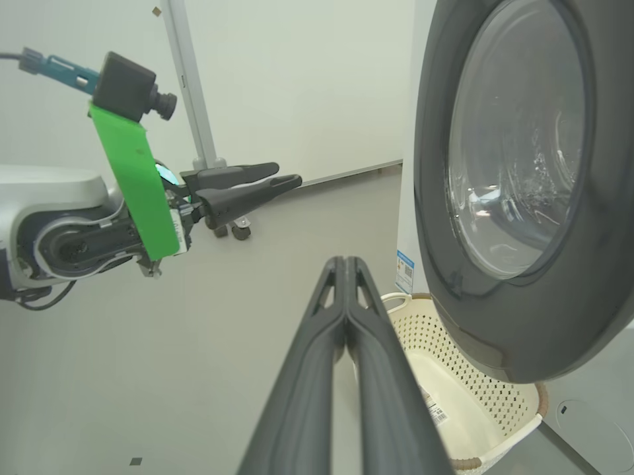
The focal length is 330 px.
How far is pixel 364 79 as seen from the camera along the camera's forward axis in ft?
4.036

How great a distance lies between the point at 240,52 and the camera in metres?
1.083

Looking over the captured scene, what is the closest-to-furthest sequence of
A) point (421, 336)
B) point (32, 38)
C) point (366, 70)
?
1. point (421, 336)
2. point (32, 38)
3. point (366, 70)

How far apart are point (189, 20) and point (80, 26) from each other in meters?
0.303

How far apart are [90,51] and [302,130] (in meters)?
0.667

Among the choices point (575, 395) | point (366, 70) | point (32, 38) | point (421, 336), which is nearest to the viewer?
point (575, 395)

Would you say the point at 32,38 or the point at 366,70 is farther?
the point at 366,70

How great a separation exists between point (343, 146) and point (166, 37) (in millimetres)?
664

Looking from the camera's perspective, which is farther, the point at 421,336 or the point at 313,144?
the point at 313,144

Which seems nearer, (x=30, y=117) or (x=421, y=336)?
(x=421, y=336)

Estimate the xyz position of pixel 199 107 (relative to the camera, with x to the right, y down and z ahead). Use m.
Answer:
(-0.385, -0.424, 1.111)

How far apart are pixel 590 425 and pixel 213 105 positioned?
1.237 m

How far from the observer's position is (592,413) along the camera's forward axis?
415mm

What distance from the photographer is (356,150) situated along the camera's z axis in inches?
52.06

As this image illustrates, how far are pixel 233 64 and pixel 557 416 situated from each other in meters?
1.224

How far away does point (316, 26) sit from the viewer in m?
1.115

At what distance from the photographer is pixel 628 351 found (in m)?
0.345

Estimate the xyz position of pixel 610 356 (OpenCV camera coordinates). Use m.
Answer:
(0.366, 0.148, 0.365)

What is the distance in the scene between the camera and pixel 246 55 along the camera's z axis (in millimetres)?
1090

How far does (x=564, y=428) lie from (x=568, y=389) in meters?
0.076

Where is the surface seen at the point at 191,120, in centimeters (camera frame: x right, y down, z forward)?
(-42.0, -38.9, 112.7)

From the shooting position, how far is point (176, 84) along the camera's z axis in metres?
1.081

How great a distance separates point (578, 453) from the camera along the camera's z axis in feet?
1.409
